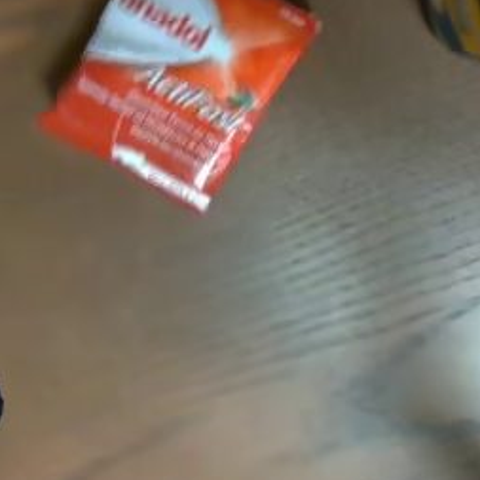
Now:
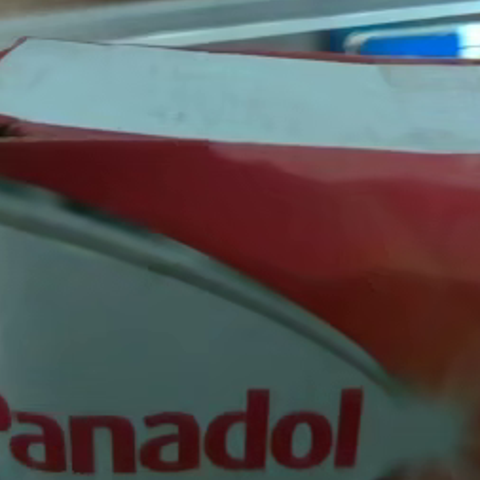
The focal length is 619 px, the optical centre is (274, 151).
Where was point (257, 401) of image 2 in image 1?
moved
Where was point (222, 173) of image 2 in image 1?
moved
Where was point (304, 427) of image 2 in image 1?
moved
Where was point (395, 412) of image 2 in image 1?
moved
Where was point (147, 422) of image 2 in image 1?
moved
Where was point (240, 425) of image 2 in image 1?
moved
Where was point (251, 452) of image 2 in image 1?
moved
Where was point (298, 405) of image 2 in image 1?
moved
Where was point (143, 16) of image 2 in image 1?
out of view
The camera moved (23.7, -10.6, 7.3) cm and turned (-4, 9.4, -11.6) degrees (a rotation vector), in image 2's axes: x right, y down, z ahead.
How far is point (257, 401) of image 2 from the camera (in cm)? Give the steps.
Same point in image 1: it moved, so can't triangulate
Depth by eye ≈ 5.8 cm
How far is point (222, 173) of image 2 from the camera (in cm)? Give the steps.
Same point in image 1: it moved, so can't triangulate
Depth by eye ≈ 5.4 cm
